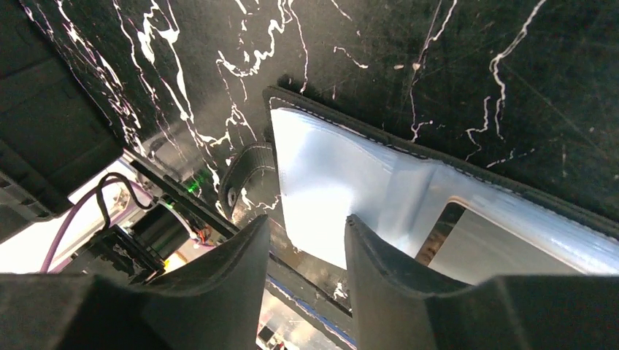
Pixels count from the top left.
Input: Is the separation between the smartphone @ x=436, y=237 and the tool tip below 0.079 metres? Return a boolean.
Output: true
Input: How far would the fingers have to move in a straight line to touch the card holder @ x=343, y=167 in m? Reply in plain English.
Output: 0.037 metres.
